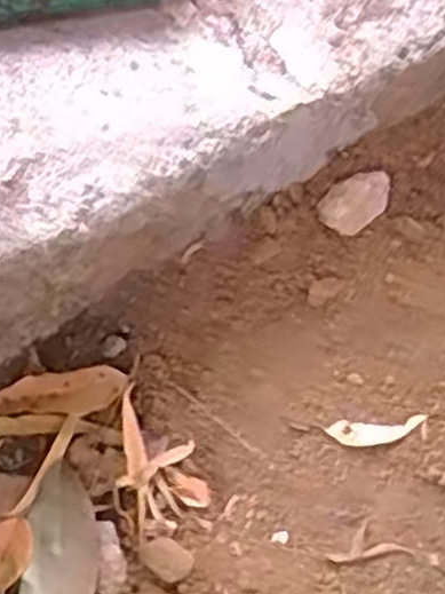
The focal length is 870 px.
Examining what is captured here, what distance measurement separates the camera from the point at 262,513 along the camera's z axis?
1.673 feet

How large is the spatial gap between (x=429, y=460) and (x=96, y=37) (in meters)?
0.31

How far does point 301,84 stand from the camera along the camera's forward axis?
491mm

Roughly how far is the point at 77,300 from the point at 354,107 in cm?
19.5

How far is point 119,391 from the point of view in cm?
51.5

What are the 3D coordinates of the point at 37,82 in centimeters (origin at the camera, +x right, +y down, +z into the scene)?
(-10.4, -12.0, 48.0)

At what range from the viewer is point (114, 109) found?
0.47 metres

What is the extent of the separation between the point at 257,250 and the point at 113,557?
0.20 metres

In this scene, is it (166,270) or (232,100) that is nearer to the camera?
(232,100)

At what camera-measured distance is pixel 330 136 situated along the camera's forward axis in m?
0.51

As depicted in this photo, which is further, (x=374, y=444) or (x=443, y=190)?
(x=443, y=190)

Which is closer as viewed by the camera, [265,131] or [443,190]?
[265,131]

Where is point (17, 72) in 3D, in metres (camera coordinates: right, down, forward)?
(-0.116, -0.127, 0.483)

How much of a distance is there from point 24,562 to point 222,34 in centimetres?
32.1

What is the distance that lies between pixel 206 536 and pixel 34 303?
0.16m

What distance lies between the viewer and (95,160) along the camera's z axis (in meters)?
0.46

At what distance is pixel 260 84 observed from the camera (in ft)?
1.61

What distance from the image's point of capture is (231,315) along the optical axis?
539mm

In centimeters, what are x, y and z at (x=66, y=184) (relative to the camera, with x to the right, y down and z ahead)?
(-8.2, -5.9, 45.3)

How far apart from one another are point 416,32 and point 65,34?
0.667 feet

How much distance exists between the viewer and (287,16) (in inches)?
19.93
